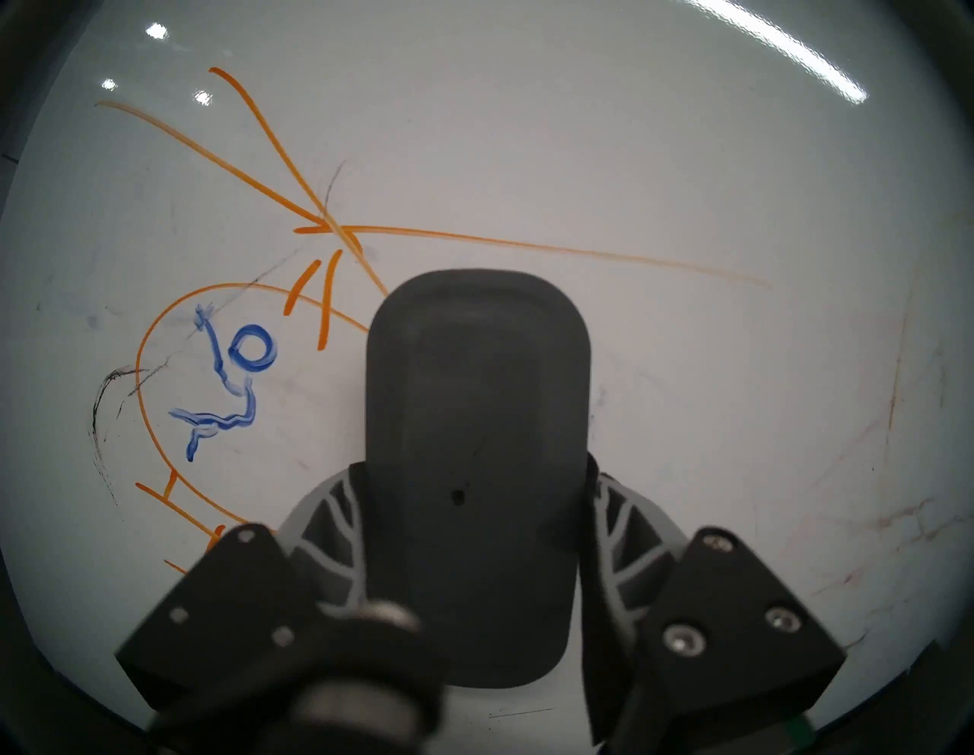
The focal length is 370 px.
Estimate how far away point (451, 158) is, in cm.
11.1
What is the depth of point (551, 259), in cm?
11.1
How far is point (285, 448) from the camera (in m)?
0.125
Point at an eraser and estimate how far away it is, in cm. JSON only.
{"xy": [476, 422], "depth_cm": 9.3}
